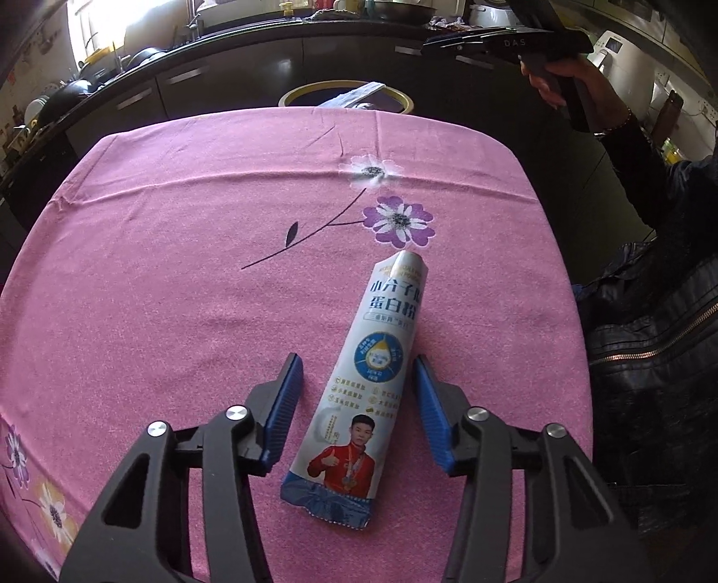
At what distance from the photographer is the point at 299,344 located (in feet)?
0.431

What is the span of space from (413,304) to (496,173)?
7.46 inches

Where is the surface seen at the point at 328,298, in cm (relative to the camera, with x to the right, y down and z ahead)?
(-1.5, 0.2, 14.5)

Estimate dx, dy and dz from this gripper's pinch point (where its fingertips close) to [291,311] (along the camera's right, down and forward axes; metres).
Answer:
(-0.033, -0.026, 0.009)

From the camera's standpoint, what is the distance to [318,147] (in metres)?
0.217

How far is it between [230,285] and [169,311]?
4.3cm

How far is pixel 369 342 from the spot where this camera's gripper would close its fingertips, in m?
0.028

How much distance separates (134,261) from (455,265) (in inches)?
8.66

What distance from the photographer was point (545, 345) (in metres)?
0.135

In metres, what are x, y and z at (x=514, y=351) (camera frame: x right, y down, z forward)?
(0.088, 0.032, 0.133)

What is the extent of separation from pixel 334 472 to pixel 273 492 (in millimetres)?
35

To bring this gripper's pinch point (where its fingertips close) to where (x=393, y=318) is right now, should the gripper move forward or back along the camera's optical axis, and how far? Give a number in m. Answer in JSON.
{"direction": "back", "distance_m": 0.020}

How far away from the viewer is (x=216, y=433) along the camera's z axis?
0.219ft

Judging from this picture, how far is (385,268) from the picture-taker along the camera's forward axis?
12.5cm

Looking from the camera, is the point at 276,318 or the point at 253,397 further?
the point at 276,318

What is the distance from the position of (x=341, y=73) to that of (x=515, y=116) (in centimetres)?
61.5

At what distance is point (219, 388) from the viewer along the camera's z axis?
117 millimetres

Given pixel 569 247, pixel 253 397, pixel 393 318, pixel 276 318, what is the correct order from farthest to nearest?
pixel 569 247, pixel 276 318, pixel 393 318, pixel 253 397

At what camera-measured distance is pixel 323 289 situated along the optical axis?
0.147m

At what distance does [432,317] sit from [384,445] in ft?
0.235

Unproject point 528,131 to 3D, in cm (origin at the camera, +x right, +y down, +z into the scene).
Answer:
(64.6, -61.2, 75.4)

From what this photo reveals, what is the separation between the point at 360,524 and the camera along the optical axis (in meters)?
0.085

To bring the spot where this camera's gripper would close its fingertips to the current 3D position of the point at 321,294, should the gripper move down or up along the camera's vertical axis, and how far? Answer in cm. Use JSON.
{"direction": "up", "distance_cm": 3.5}

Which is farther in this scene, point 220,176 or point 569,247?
point 569,247

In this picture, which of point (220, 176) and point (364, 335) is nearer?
point (364, 335)

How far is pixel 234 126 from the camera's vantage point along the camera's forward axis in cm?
24.3

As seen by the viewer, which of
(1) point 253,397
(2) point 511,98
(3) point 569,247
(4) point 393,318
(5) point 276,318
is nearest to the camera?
(1) point 253,397
